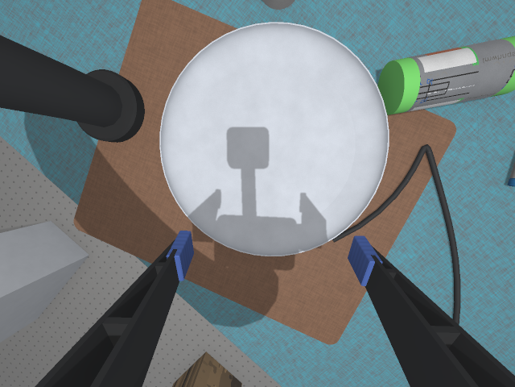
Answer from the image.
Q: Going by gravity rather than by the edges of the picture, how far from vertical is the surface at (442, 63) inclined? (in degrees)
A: 72 deg
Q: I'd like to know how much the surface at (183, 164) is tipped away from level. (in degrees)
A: 25 deg
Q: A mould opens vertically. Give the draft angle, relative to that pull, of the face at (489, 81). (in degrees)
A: 55 deg
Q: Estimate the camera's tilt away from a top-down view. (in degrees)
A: 8 deg
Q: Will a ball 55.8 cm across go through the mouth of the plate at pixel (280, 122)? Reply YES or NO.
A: NO
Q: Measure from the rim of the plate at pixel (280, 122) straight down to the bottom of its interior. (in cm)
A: 2.2 cm
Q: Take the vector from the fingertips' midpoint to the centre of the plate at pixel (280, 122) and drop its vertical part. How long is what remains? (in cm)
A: 6.9 cm
